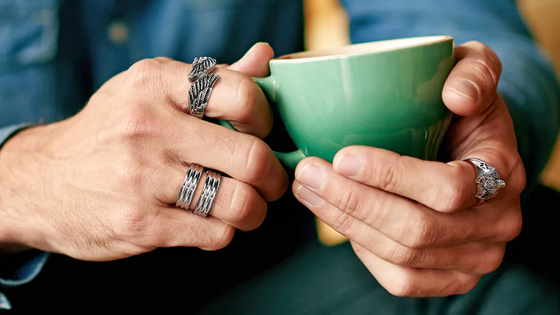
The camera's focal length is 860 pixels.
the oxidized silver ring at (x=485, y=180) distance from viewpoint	454 millimetres
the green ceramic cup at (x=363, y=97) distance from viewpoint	421 millimetres
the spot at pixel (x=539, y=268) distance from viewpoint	599 millimetres
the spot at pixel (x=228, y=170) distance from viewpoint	439 millimetres
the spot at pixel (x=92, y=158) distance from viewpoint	457 millimetres
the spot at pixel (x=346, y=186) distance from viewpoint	439 millimetres
